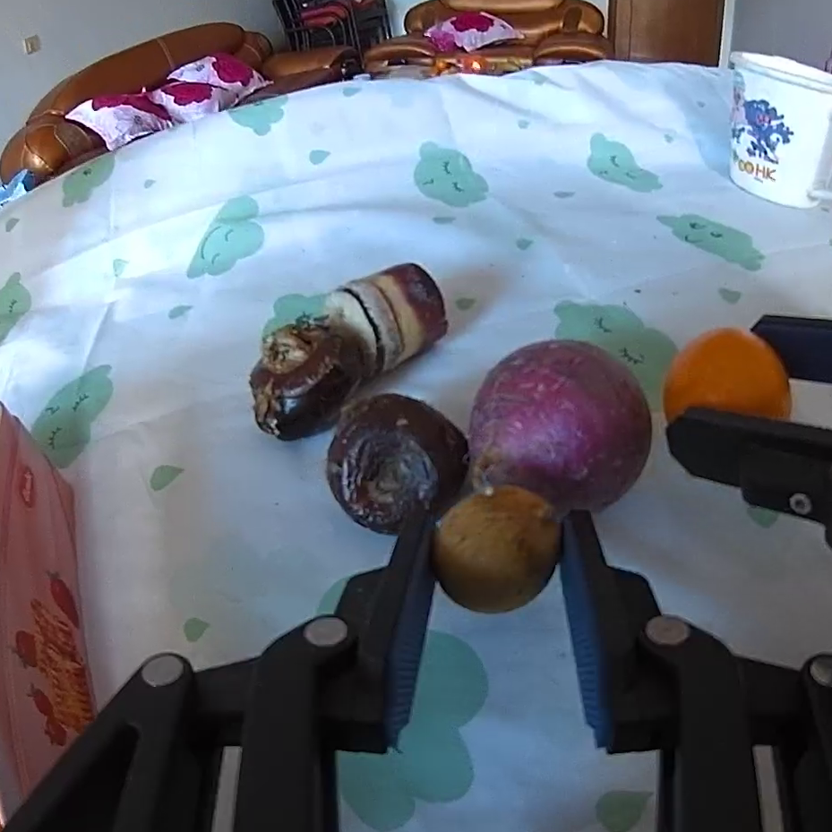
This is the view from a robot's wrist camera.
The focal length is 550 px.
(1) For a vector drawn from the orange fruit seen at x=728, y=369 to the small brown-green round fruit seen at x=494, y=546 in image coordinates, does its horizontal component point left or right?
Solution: left
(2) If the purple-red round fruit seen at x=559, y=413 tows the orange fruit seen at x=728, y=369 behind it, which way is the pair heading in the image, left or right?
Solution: left
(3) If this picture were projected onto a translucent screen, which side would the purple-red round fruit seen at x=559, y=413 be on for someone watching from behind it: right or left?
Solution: left
